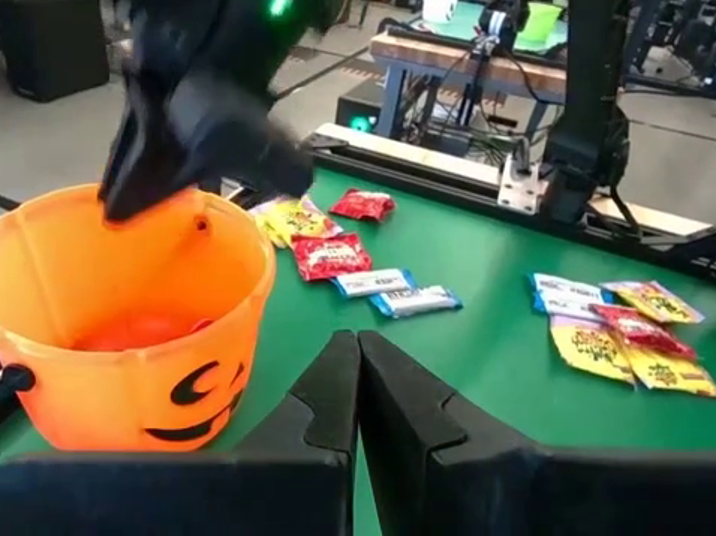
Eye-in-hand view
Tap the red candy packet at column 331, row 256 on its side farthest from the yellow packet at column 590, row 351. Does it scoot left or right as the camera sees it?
Right
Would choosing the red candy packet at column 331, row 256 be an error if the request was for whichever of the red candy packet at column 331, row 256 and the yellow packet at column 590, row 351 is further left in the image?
No
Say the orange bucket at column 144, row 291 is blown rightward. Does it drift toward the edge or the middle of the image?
The middle
